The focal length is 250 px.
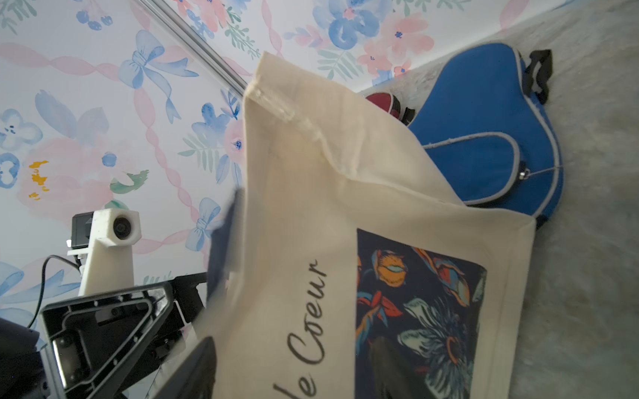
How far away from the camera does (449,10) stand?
0.40 m

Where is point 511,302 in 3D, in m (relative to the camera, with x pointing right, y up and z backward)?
(0.174, -0.088, -0.239)

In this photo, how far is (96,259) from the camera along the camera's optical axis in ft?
0.62

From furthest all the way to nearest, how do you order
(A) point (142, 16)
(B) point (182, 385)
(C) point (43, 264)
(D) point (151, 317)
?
(A) point (142, 16)
(C) point (43, 264)
(D) point (151, 317)
(B) point (182, 385)

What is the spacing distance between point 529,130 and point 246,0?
20.57 inches

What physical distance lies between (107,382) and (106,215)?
118mm

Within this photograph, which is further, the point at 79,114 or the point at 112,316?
the point at 79,114

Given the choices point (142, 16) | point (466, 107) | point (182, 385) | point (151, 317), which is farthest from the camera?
point (142, 16)

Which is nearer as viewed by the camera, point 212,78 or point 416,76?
point 416,76

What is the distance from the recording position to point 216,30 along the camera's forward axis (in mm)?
588

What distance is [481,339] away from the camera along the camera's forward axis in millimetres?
232

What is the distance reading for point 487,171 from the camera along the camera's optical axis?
0.973ft

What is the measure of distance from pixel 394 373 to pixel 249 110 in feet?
0.41

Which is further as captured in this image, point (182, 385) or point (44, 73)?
point (44, 73)

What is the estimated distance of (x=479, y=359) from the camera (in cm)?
23.1

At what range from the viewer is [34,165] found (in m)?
0.44

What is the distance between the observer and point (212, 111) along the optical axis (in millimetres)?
688

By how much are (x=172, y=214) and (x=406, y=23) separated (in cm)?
62.4

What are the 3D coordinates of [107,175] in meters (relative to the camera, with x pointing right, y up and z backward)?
(-0.466, 0.048, -0.519)

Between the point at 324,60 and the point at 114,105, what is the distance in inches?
18.68

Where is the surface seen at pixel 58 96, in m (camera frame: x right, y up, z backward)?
(-0.522, 0.193, -0.469)

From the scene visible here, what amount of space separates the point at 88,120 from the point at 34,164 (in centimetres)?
12.4

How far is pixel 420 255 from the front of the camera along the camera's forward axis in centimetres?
18.4
